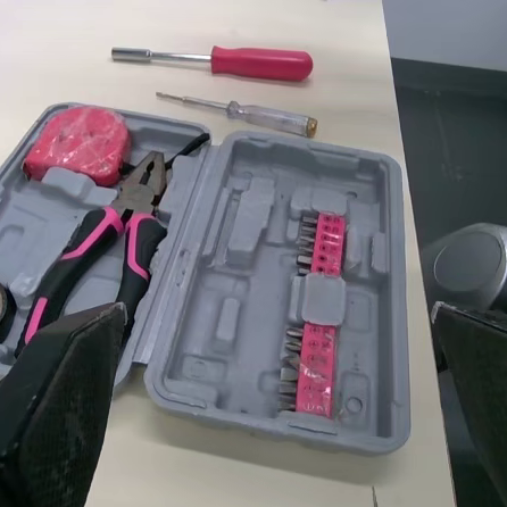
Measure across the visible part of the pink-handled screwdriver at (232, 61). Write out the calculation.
Real size: about 17.5 cm
Edges: (111, 52), (312, 67)
Apparent size = sqrt((312 - 111)^2 + (67 - 52)^2) = 202 px
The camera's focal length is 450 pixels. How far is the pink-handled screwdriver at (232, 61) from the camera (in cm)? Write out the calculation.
Distance = focal length * real size / apparent size = 450 * 17.5 / 202 = 39.0 cm
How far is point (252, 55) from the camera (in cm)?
37.5
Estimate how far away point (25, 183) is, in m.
0.283
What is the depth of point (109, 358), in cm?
9.1
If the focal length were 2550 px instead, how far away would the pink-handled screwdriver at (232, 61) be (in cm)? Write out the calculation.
Distance = focal length * real size / apparent size = 2550 * 17.5 / 202 = 220.9 cm
